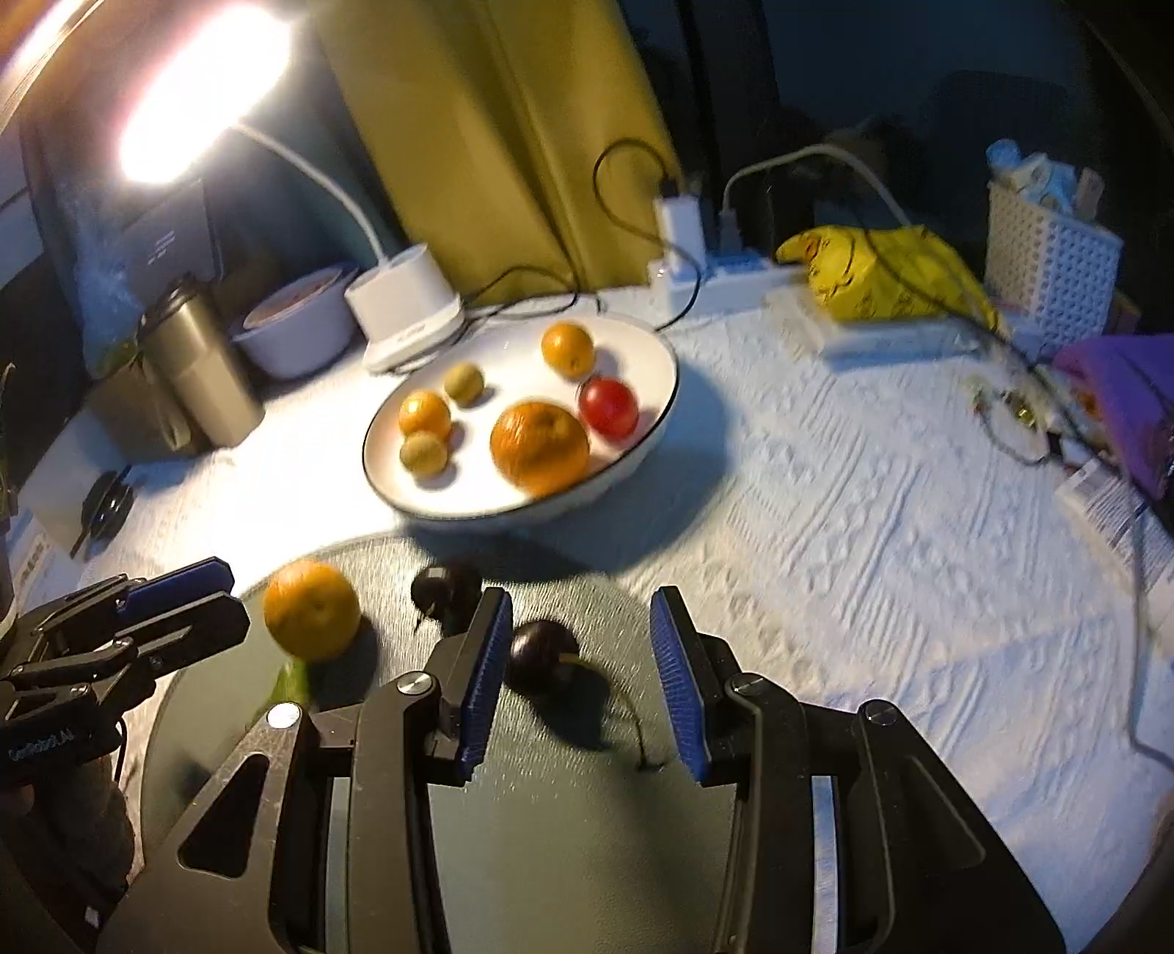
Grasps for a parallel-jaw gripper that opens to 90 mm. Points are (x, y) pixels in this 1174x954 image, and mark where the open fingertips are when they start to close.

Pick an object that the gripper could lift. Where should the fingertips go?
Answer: [[289, 685], [373, 572]]

